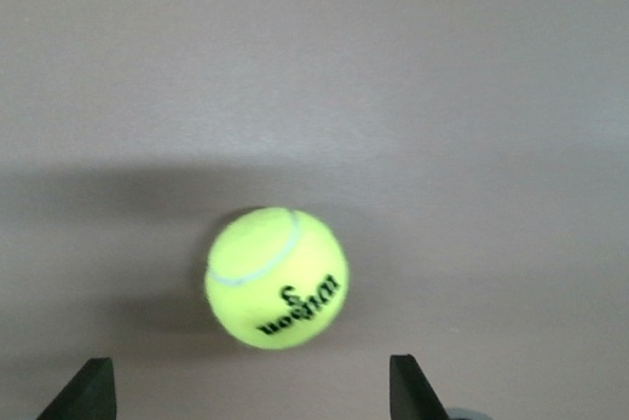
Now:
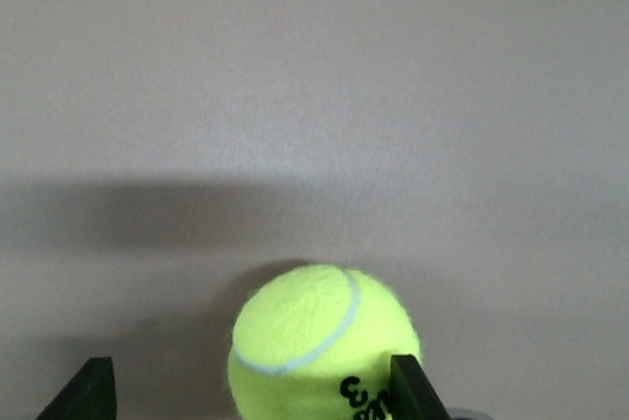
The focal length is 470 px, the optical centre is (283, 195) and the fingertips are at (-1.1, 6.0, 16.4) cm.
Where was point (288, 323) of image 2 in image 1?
[245, 249]
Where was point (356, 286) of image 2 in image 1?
[298, 223]
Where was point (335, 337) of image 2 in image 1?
[279, 258]
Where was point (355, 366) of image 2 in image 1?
[293, 279]
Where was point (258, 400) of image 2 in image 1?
[226, 303]
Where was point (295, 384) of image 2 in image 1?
[250, 291]
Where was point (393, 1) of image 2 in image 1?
out of view
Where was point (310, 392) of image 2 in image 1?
[260, 296]
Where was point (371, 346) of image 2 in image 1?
[307, 266]
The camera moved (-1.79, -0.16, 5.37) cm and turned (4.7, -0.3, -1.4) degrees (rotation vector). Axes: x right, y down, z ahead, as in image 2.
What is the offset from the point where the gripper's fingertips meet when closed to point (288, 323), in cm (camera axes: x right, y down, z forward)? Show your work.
Same point in image 1: (245, 249)
Lens distortion: small
Without the rotation = (245, 249) rotated by (-4.7, 0.3, 1.4) degrees = (245, 288)
Parallax in x = 245 - 288 = -43 px
Pixels from centre = 245 - 283 = -38 px
Depth = (focal length * move right - pixels from centre * move ahead) / parallax = (470 * (-1.79) - (-38) * 5.37) / (-43) = (-841.3 - (-204.06)) / (-43) = -637.24 / (-43) = 14.8 cm
Right of the camera = (x - centre x) * depth / focal length = (288 - 283) * 14.8 / 470 = 0.2 cm
Down from the camera = (y - centre y) * depth / focal length = (323 - 195) * 14.8 / 470 = 4.0 cm
Offset = (right, down, depth) - fingertips = (0.2, 4.0, 14.8) - (-1.1, 6.0, 16.4) = (1.3, -2.0, -1.6) cm
If I closed now, would that point be between the fingertips? no
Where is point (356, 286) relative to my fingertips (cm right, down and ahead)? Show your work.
Same point in image 1: (298, 223)
Lens distortion: small
Without the rotation = (298, 223) rotated by (-4.7, 0.3, 1.4) degrees = (299, 262)
Parallax in x = 299 - 356 = -57 px
Pixels from centre = 299 - 283 = 16 px
Depth = (focal length * move right - pixels from centre * move ahead) / parallax = (470 * (-1.79) - 16 * 5.37) / (-57) = (-841.3 - 85.92) / (-57) = -927.22 / (-57) = 16.3 cm
Right of the camera = (x - centre x) * depth / focal length = (356 - 283) * 16.3 / 470 = 2.5 cm
Down from the camera = (y - centre y) * depth / focal length = (286 - 195) * 16.3 / 470 = 3.2 cm
Offset = (right, down, depth) - fingertips = (2.5, 3.2, 16.3) - (-1.1, 6.0, 16.4) = (3.6, -2.8, -0.1) cm
If I closed now, would that point be between the fingertips? no
